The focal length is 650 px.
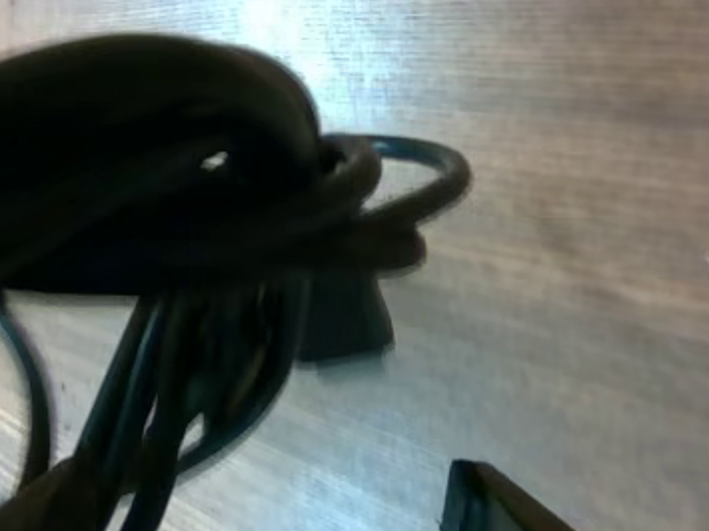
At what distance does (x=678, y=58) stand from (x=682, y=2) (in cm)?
1.3

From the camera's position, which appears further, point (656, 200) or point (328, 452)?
point (328, 452)

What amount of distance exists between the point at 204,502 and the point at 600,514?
0.16 m

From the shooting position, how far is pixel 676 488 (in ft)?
0.59

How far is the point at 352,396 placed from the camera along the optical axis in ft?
0.75

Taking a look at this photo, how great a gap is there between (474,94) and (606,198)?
0.154ft

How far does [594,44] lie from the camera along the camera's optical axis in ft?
0.57

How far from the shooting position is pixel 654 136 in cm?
17.0

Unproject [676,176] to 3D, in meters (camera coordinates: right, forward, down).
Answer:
(0.079, 0.170, -0.022)

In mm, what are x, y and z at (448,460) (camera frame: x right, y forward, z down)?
(29, 213, 62)

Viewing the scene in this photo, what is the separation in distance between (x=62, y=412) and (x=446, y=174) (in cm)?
24.9

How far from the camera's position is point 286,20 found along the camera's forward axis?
223mm

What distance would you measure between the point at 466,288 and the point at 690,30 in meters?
0.09

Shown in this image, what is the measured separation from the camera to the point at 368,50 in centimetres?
20.8

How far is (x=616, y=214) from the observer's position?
0.583 feet

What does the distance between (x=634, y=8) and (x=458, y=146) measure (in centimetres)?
5.6

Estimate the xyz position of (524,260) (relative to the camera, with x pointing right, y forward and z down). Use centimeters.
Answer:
(4.8, 19.1, -0.1)

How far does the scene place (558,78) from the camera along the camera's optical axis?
0.591 feet

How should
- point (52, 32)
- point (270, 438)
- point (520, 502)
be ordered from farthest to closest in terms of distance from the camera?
point (52, 32) > point (270, 438) > point (520, 502)

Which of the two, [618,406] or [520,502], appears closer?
[520,502]

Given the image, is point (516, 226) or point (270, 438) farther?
point (270, 438)

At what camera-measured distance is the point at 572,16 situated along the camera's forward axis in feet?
0.58

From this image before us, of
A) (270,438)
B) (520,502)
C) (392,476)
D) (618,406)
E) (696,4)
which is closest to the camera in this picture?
(520,502)
